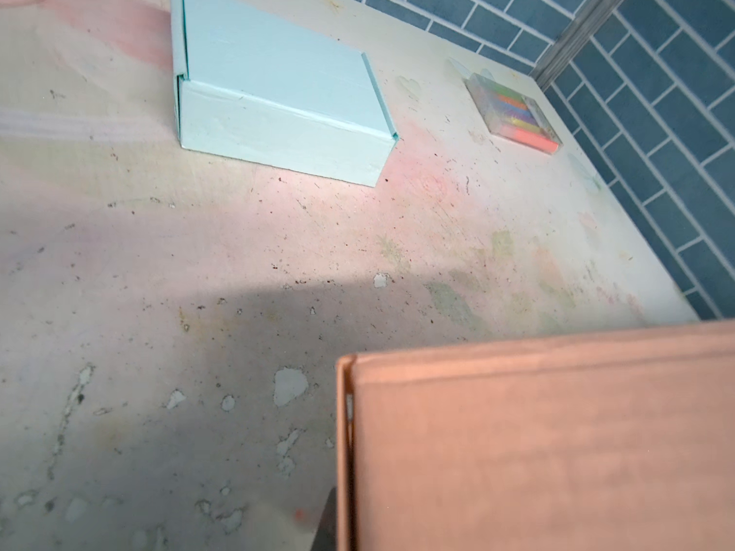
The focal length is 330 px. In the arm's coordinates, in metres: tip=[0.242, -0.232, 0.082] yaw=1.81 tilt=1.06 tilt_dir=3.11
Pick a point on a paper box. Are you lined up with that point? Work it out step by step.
Paper box: pixel (279, 100)
Where the gripper would land, going straight down: (349, 501)
Gap right in the picture ≈ -0.036 m
Gap up in the picture ≈ 0.215 m
Picture right, in the arm's axes = (cos(yaw), sin(yaw)) = (cos(1.81), sin(1.81)) = (-0.237, 0.972)
Picture up, in the arm's axes = (-sin(yaw), cos(yaw)) = (-0.972, -0.237)
Move = gap right × picture right + gap up × picture up = -0.036 × (-0.237, 0.972) + 0.215 × (-0.972, -0.237) = (-0.200, -0.086) m
Target = tip + move = (0.242, -0.232) + (-0.200, -0.086) = (0.042, -0.318) m
Length of the move = √((-0.200)² + (-0.086)²) = 0.218 m
Lined up (within 0.02 m)? 0.218 ≥ 0.02, so no
